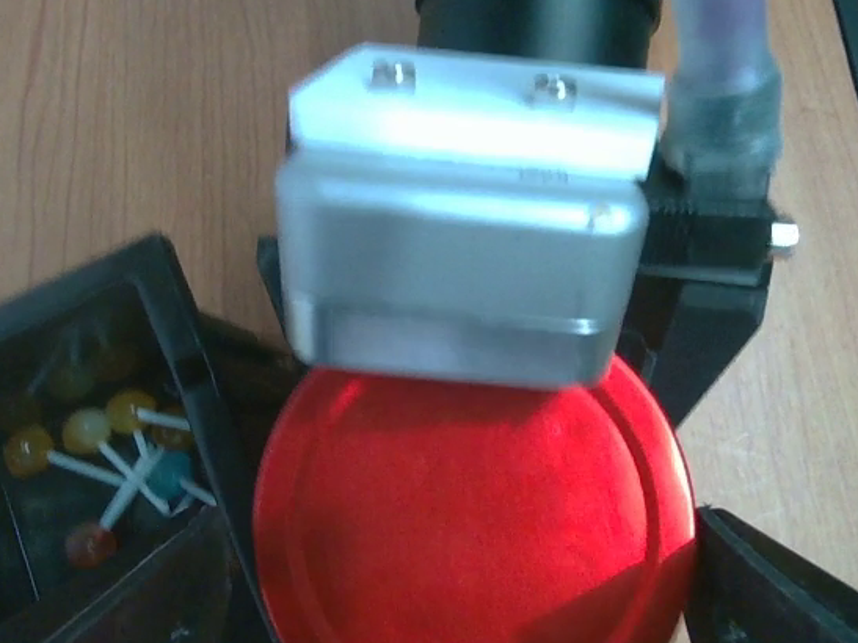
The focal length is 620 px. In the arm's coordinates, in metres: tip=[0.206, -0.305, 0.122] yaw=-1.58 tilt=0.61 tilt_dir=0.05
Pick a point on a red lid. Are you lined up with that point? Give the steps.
Red lid: pixel (466, 540)
Going straight down, the gripper lands at: (456, 548)
Error right in the image ~ 0.002 m
Error up in the image ~ 0.003 m
Image right, in the arm's axes = (cos(yaw), sin(yaw)) = (cos(-1.58), sin(-1.58)) = (-0.009, -1.000)
Image up, in the arm's axes = (-sin(yaw), cos(yaw)) = (1.000, -0.009)
Move = error right * image right + error up * image up = 0.002 * (-0.009, -1.000) + 0.003 * (1.000, -0.009) = (0.003, -0.002) m
Goal = tip + move = (0.206, -0.305) + (0.003, -0.002) = (0.209, -0.307) m
Distance to move = sqrt(0.003**2 + (-0.002)**2) = 0.004 m
Lined up (within 0.02 m)? 0.004 < 0.02, so yes
